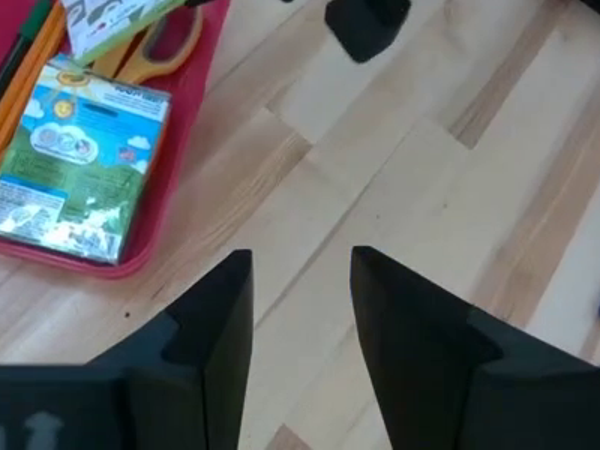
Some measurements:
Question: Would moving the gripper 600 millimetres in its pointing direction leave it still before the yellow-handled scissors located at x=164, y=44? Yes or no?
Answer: no

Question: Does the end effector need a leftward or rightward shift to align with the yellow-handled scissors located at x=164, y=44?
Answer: I'd say left.

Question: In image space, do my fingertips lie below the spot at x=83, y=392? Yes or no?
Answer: No.

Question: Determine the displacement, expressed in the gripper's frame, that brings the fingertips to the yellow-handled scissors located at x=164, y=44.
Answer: The gripper should go 72 millimetres left, 33 millimetres up and 241 millimetres forward.

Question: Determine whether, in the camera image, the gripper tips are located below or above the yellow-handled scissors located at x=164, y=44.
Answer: In the camera image, the gripper tips are below the yellow-handled scissors located at x=164, y=44.

